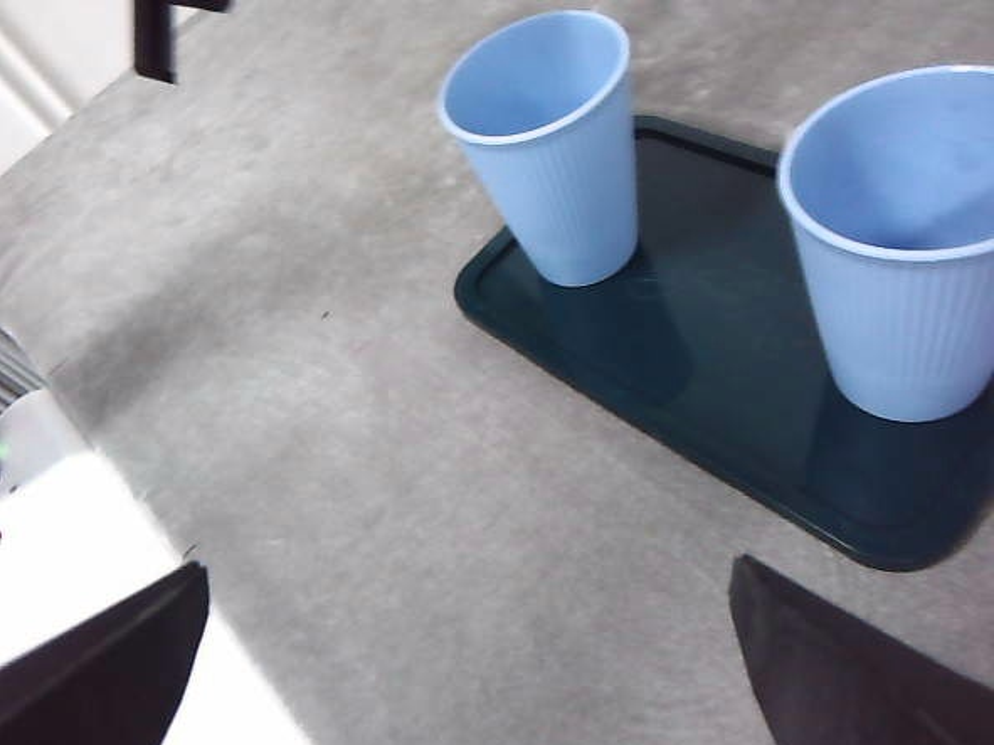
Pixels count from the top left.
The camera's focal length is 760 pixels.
Which edge of the photo, left or right, is the tray at column 697, row 345 nearer to?
A: left
B: right
Answer:
B
I want a half-size crop that excludes the part of the tray at column 697, row 345. Which half do I discard, right or left?
A: left
B: right
Answer:
B
